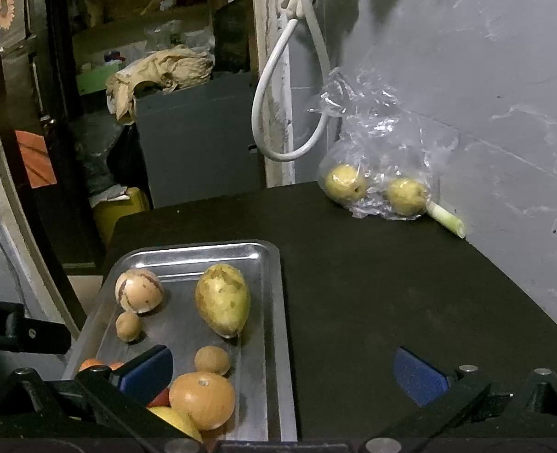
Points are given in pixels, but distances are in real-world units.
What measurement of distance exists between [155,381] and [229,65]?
142.6cm

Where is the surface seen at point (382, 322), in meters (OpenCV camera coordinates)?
(0.102, 0.093, 0.316)

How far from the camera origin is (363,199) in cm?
50.1

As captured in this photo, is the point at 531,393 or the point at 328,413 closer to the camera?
the point at 531,393

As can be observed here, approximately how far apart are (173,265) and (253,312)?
136 mm

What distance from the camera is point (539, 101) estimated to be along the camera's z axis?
0.270m

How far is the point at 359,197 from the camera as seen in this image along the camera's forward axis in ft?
1.646

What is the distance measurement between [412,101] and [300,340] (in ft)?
1.340

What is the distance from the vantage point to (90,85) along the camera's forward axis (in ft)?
5.198

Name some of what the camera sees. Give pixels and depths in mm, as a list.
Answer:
- white hose [258, 101]: 640 mm
- dark doorway [64, 100]: 1342 mm

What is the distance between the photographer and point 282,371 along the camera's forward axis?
257mm

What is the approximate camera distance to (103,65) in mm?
1641

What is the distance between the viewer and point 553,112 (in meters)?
0.256

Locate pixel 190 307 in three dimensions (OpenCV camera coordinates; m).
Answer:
(-0.095, 0.085, 0.350)

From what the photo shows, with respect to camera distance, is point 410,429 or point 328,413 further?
point 328,413

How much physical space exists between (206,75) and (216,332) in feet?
4.446

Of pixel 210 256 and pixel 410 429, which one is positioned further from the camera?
pixel 210 256

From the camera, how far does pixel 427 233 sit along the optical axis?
1.477 feet
